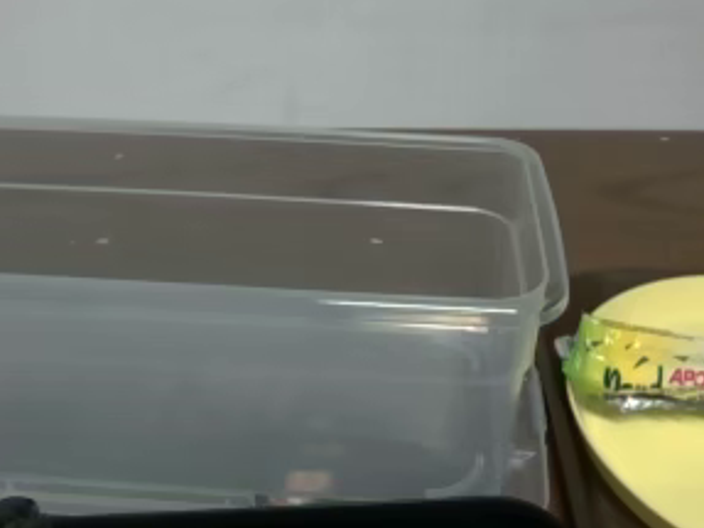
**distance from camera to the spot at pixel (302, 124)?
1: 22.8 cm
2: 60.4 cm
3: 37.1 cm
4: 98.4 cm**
2

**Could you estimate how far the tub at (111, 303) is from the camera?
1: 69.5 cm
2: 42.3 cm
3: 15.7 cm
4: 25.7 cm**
4

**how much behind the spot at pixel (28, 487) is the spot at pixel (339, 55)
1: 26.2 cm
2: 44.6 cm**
1

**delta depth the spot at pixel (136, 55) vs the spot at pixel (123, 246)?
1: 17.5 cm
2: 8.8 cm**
1

